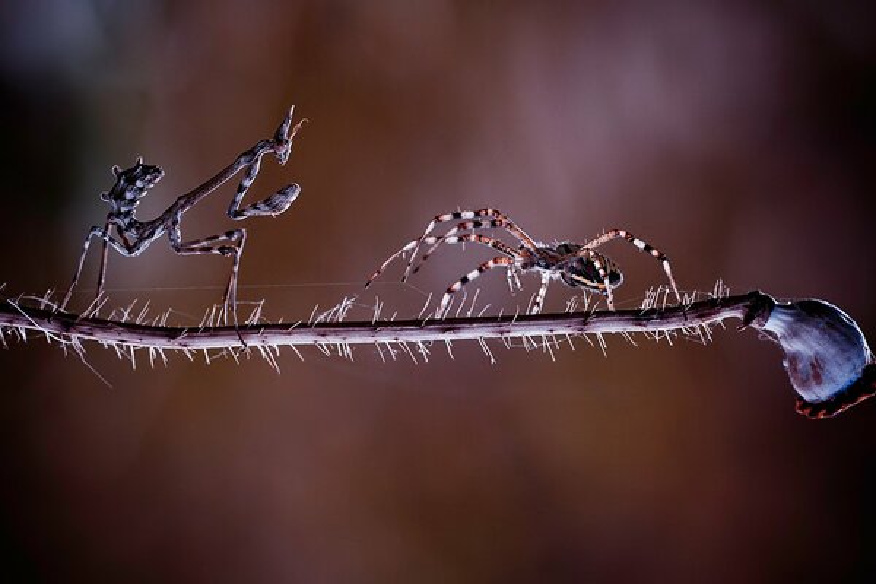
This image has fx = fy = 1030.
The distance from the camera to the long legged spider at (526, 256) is 12.8 centimetres.
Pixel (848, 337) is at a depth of 9.7 centimetres.
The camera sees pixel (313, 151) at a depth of 16.7 centimetres.
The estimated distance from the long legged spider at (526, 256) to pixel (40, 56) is 8.2 centimetres.
